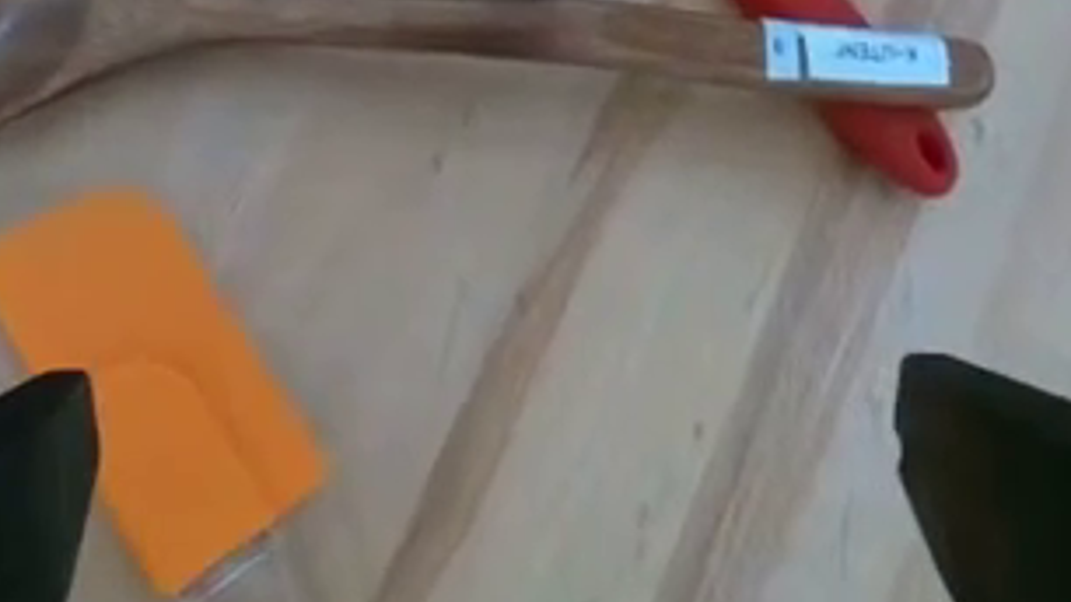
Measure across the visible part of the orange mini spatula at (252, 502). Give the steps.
Real size: about 3.1 cm
Edges: (142, 566), (324, 462)
Size in the image = sqrt((324 - 142)^2 + (566 - 462)^2) = 210 px
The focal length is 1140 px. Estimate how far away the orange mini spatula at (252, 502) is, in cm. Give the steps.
Depth = focal length * real size / size in the image = 1140 * 3.1 / 210 = 16.8 cm
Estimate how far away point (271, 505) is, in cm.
17.4
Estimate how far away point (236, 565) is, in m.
0.175
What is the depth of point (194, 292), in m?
0.177
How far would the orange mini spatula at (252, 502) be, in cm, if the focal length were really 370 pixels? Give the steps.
Depth = focal length * real size / size in the image = 370 * 3.1 / 210 = 5.5 cm
